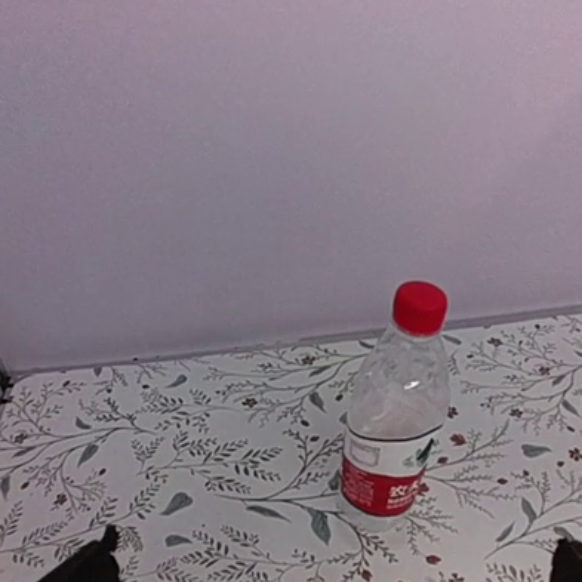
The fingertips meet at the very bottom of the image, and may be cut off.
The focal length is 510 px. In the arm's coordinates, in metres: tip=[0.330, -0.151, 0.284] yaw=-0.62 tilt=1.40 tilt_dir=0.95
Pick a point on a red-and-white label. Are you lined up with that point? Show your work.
Red-and-white label: pixel (382, 471)
Where the gripper would land, going straight down: below the picture
Error right in the picture ≈ 0.040 m
Error up in the picture ≈ 0.174 m
Picture right, in the arm's axes = (cos(yaw), sin(yaw)) = (cos(-0.62), sin(-0.62)) = (0.814, -0.581)
Picture up, in the arm's axes = (-sin(yaw), cos(yaw)) = (0.581, 0.814)
Move = error right × picture right + error up × picture up = 0.040 × (0.814, -0.581) + 0.174 × (0.581, 0.814) = (0.134, 0.118) m
New position = tip + move = (0.330, -0.151) + (0.134, 0.118) = (0.464, -0.033) m
Distance to move = √(0.134² + 0.118²) = 0.179 m
Lined up (within 0.02 m)? 0.179 ≥ 0.02, so no
